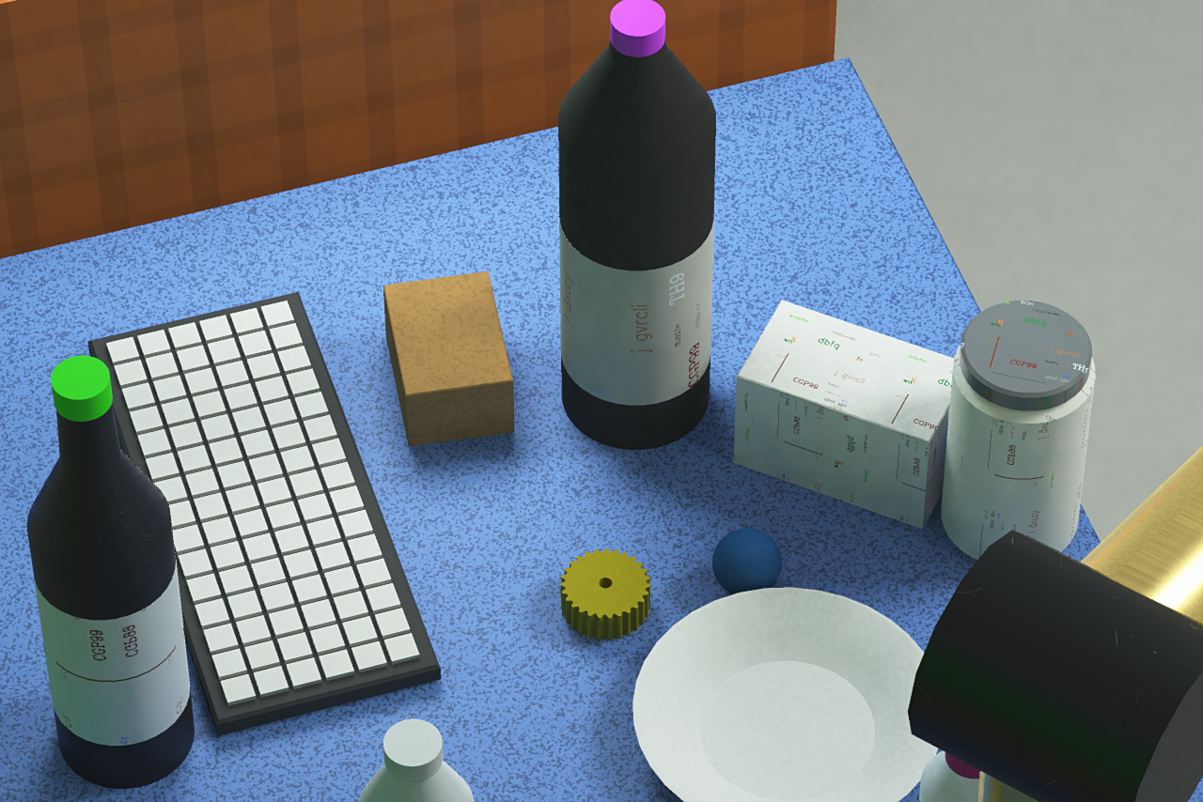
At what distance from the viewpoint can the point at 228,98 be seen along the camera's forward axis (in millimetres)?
2878

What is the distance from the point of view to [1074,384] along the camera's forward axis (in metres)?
2.574

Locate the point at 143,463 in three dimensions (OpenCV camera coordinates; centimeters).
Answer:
(-26.6, 3.6, 271.6)

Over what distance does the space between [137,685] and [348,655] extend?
15.1 cm

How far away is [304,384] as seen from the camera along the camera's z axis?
275.2cm

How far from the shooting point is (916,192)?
9.439ft

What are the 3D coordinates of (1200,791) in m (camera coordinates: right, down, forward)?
(0.331, 0.216, 2.577)

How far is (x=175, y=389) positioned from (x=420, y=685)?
0.838 ft

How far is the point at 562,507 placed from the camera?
2712 mm

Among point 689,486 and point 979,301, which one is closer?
point 689,486

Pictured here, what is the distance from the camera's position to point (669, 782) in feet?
8.374

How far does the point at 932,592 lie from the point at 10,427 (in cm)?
55.2

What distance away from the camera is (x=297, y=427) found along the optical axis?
2.730 m

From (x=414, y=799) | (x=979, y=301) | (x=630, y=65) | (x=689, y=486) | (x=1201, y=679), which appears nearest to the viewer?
(x=1201, y=679)

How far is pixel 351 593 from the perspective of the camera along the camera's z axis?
8.701 feet

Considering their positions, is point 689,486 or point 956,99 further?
point 956,99

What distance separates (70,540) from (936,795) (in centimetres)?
47.3
